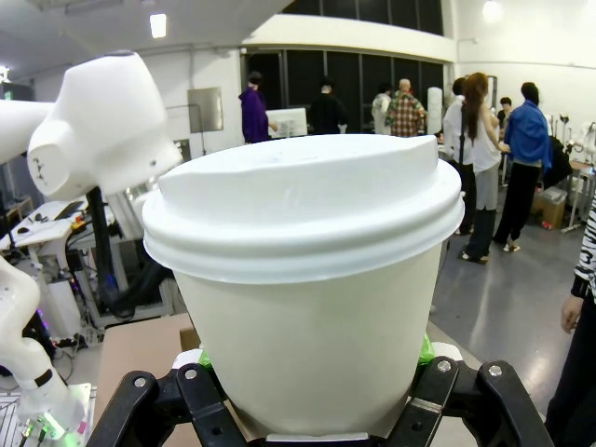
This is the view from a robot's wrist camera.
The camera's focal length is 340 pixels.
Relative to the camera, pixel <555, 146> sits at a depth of 3.26m.
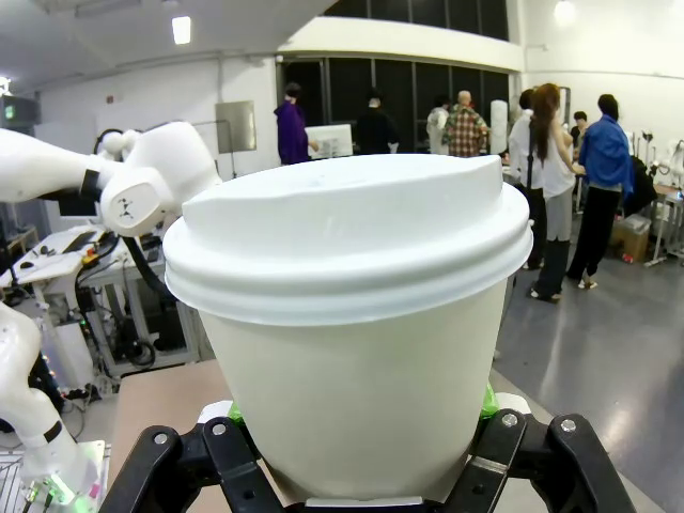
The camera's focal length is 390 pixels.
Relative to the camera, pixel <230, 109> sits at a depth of 5.80m.
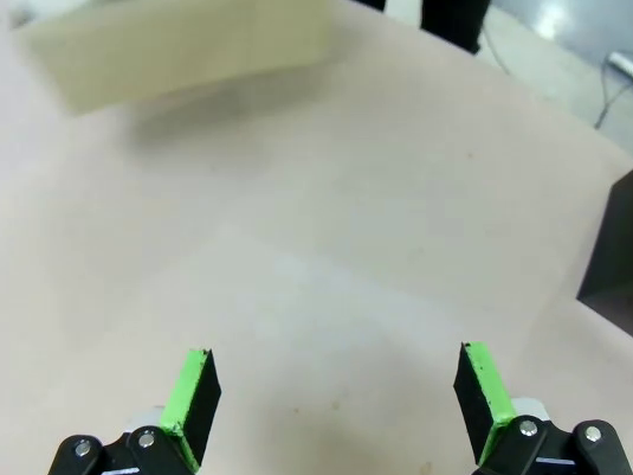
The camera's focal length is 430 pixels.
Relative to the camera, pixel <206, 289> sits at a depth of 0.30m.
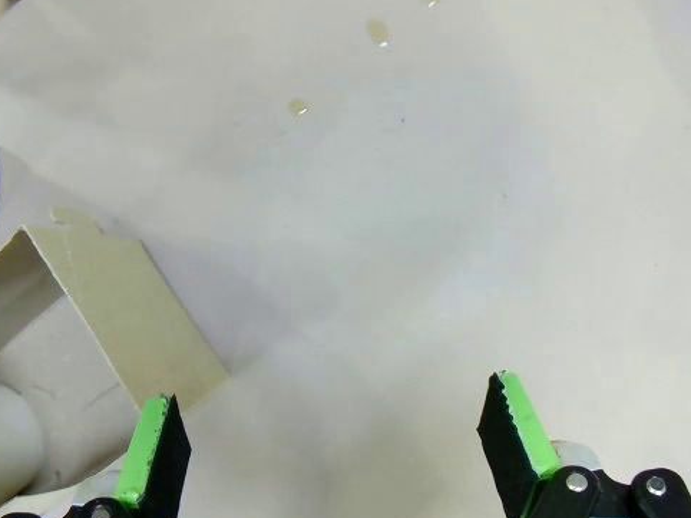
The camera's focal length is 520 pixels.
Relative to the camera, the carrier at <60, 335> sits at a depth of 0.24m.
